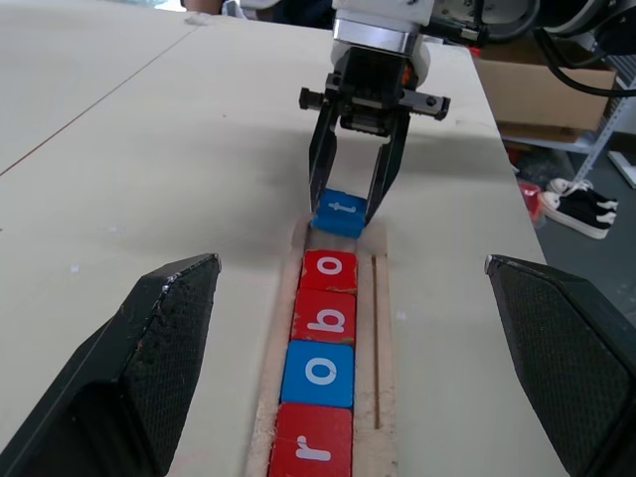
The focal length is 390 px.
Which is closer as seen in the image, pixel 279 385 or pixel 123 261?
pixel 279 385

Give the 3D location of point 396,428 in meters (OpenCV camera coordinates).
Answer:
(0.033, 0.082, 0.168)

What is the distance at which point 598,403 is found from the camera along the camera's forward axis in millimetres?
62

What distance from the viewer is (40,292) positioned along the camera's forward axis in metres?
0.209

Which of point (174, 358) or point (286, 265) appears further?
point (286, 265)

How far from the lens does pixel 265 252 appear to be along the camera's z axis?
0.796 feet

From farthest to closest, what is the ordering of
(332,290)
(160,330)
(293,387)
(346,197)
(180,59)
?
(180,59), (346,197), (332,290), (293,387), (160,330)

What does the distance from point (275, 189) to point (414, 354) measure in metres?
0.155

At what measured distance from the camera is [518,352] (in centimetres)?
8.7

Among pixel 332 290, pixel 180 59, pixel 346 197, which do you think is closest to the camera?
pixel 332 290

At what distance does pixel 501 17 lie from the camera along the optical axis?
0.784ft

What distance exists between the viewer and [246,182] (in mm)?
294

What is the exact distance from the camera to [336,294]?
0.209m

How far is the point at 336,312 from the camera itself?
0.201 metres

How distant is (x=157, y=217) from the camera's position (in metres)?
0.259

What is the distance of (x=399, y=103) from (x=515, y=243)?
122 mm

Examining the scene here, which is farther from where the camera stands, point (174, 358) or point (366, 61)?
point (366, 61)

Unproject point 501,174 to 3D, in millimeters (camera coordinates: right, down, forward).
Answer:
(154, -56, 330)

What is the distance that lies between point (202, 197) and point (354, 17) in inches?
5.97

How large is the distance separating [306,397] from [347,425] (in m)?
0.021

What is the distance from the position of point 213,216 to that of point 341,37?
136mm

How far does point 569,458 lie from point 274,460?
0.110 m

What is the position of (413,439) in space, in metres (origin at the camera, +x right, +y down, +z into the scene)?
(0.040, 0.085, 0.165)
